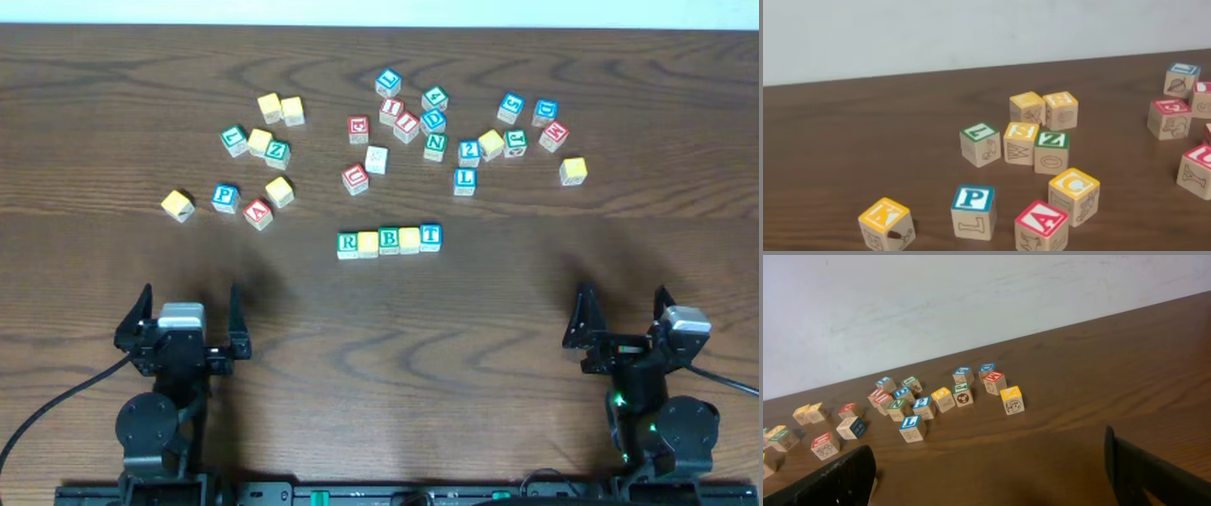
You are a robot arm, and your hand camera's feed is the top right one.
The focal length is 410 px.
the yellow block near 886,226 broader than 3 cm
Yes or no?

yes

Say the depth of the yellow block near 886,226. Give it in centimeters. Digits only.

30.3

